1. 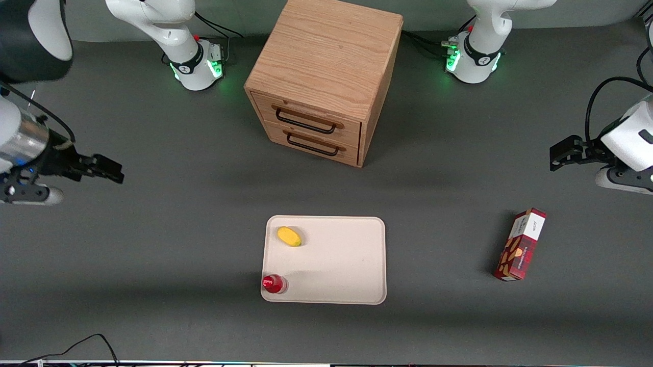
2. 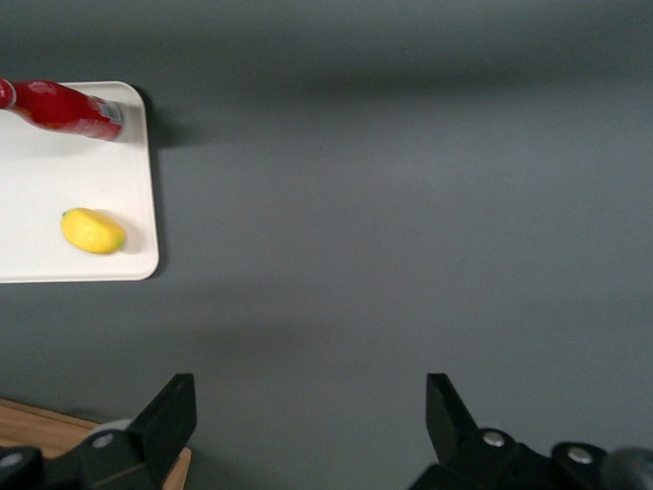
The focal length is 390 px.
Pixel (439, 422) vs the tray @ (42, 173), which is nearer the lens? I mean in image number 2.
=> pixel (439, 422)
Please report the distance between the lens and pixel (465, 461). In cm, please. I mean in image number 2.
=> roughly 8.5 cm
